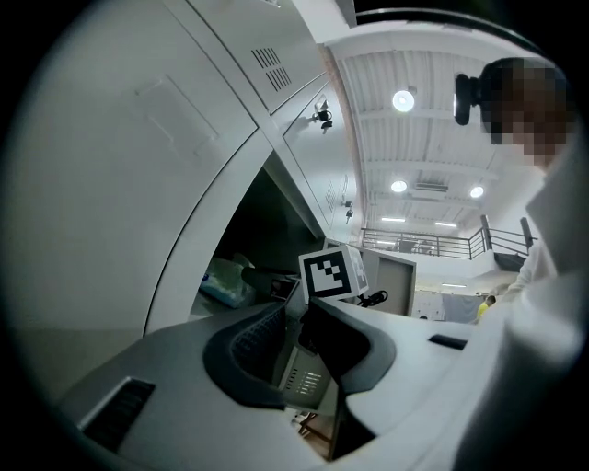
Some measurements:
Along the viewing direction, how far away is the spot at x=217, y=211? 10.3 centimetres.
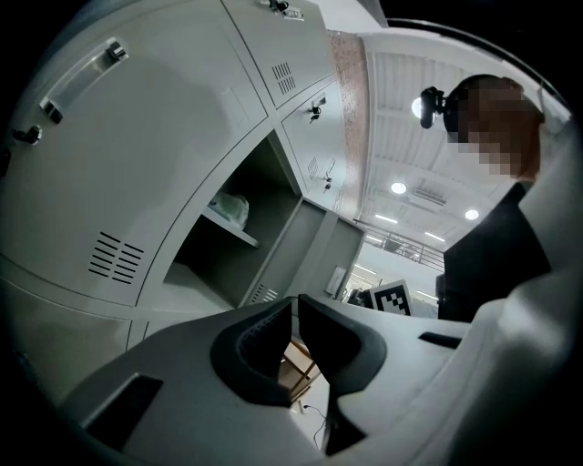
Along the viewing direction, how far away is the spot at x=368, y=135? 325.7 centimetres.
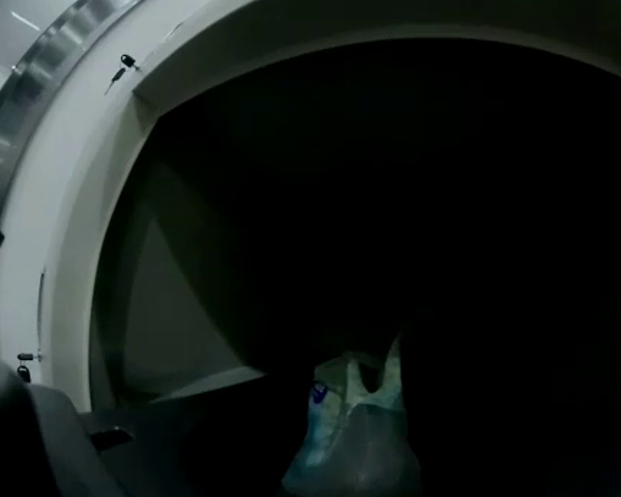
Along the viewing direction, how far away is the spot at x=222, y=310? 24.0 centimetres.
